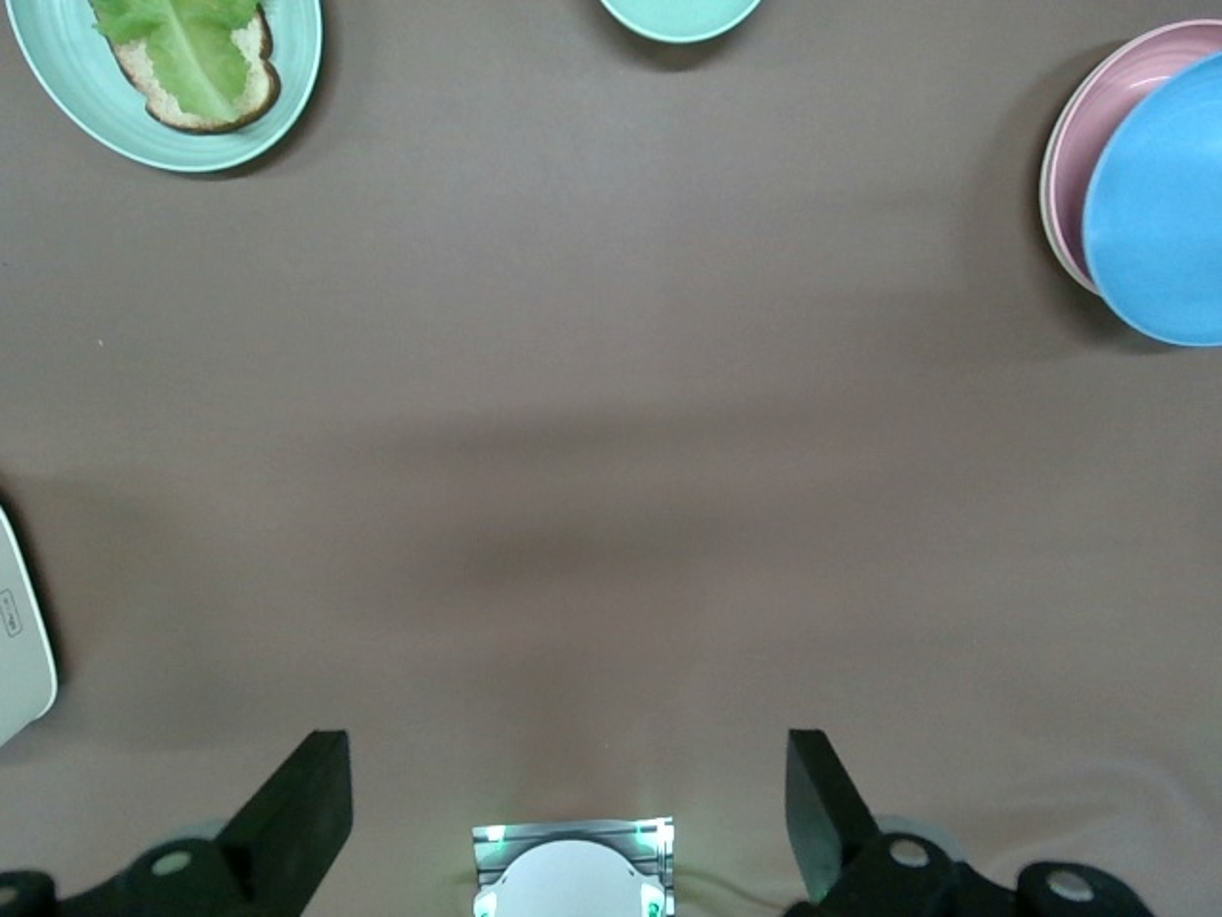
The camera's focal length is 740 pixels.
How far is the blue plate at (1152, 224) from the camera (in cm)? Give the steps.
True size ≈ 17.7 cm
Edges: (1152, 94), (1152, 337)
Apparent size = 337 − 94 = 243 px
Depth = focal length × true size ÷ apparent size = 740 × 17.7 ÷ 243 = 53.9 cm
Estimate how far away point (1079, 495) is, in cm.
64.1
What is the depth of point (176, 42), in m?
0.479
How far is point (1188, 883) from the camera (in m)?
0.774
